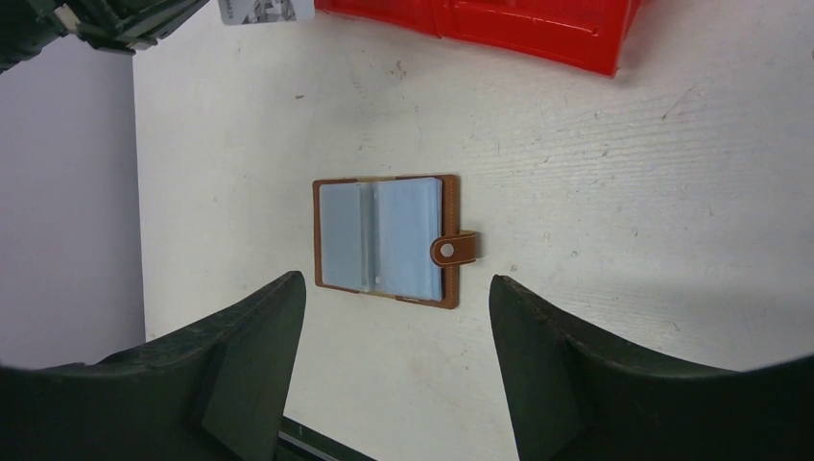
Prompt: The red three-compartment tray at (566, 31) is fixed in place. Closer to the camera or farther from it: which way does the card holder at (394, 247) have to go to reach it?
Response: closer

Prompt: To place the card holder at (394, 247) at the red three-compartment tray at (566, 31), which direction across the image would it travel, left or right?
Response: right

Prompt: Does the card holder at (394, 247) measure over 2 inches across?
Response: yes

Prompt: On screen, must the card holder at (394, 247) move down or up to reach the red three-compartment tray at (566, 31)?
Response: up

